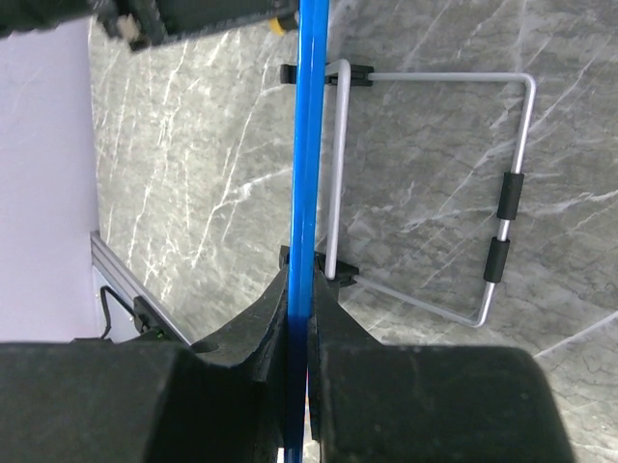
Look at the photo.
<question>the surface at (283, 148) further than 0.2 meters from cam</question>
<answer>Yes</answer>
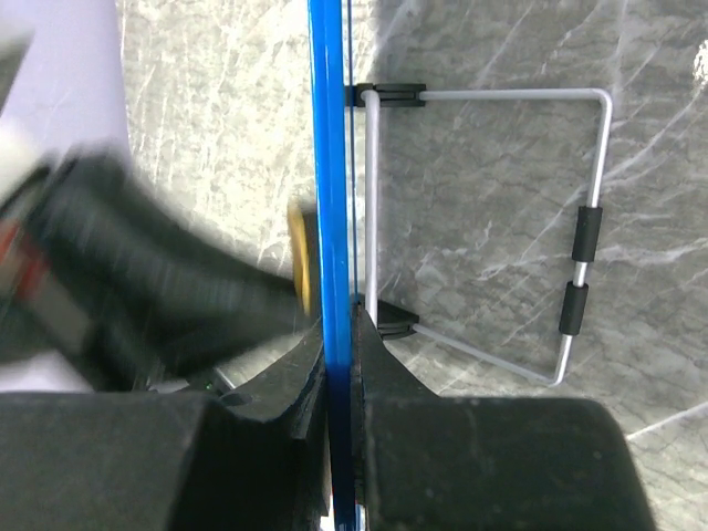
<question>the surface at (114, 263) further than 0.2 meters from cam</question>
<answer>No</answer>
